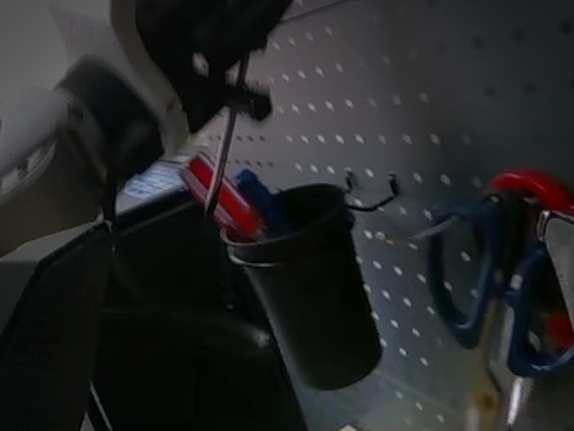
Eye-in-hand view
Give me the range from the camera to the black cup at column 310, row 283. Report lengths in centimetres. around 38.0 cm
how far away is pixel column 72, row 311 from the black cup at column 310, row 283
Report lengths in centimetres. around 29.9 cm
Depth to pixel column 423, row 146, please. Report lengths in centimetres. around 36.5 cm
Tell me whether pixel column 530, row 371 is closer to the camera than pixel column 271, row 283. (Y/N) Y
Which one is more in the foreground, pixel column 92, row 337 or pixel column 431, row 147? pixel column 92, row 337
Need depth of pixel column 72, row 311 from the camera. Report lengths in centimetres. around 8.6 cm
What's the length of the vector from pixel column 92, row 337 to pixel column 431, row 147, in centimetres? around 29.3 cm
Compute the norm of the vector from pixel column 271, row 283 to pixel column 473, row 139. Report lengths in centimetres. around 14.3 cm
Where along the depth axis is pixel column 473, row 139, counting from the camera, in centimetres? around 32.6 cm
